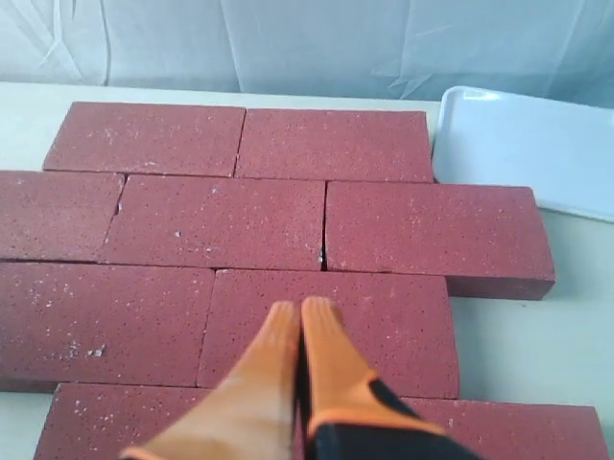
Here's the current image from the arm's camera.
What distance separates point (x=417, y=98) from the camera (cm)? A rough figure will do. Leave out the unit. 74
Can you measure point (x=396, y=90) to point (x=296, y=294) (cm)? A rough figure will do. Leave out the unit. 39
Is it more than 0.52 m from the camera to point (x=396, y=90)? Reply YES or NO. YES.
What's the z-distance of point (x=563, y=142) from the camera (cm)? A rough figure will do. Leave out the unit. 65
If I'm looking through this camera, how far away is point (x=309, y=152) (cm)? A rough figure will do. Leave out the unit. 59
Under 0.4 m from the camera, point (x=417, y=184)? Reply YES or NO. NO.
